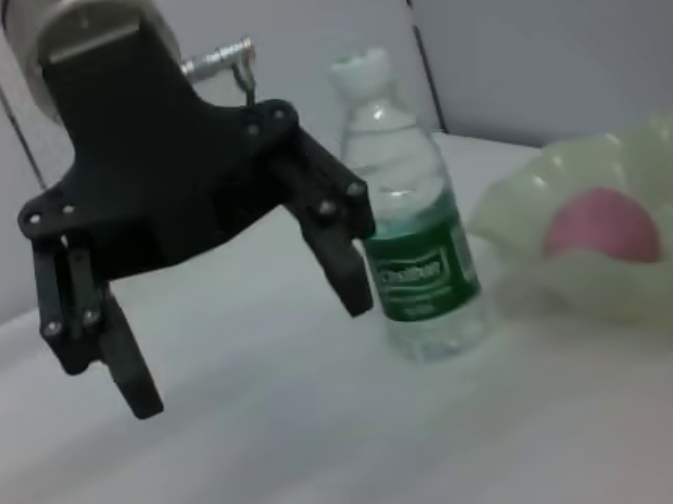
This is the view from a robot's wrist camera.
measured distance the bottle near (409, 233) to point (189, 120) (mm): 214
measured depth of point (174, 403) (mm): 611
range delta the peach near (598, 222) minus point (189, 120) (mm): 223
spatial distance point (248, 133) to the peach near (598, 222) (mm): 283
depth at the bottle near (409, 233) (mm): 519
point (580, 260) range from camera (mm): 489
